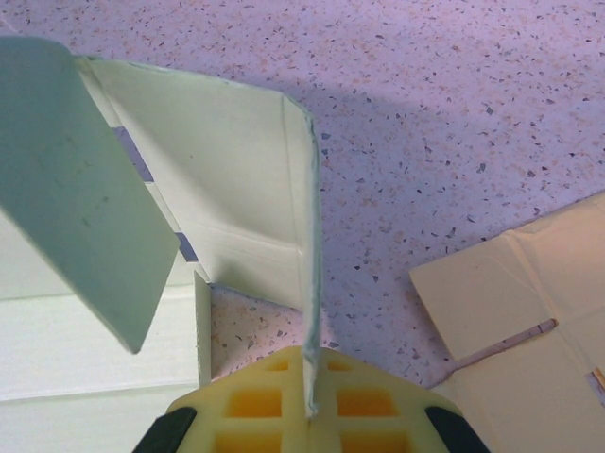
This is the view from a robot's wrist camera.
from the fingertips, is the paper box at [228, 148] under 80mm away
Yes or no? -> Yes.
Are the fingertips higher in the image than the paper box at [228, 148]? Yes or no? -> No.
